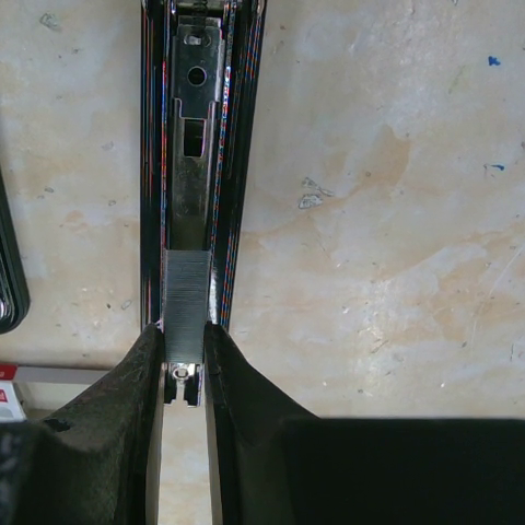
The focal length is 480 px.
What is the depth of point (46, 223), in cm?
17.3
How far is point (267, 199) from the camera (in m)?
0.161
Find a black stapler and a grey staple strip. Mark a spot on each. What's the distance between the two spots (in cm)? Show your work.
Black stapler: at (190, 132), depth ≈ 12.3 cm
Grey staple strip: at (187, 301), depth ≈ 13.6 cm
Offset in the image plane ≈ 4.5 cm
Depth offset = 13.6 - 12.3 = 1.3 cm
Total distance = √(offset in the image plane² + depth offset²) = √(4.5² + 1.3²) = 4.7 cm
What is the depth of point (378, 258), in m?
0.173
